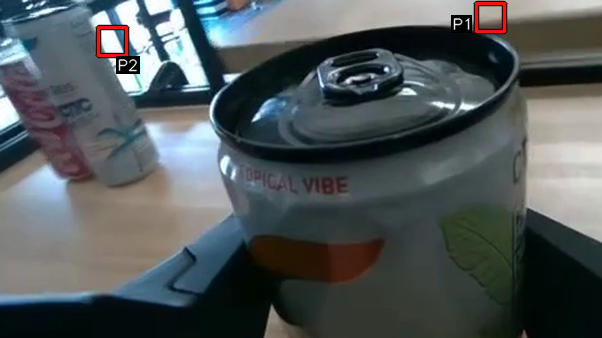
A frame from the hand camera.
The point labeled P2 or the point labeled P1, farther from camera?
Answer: the point labeled P2
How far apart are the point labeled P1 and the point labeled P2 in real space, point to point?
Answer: ~4.004 meters
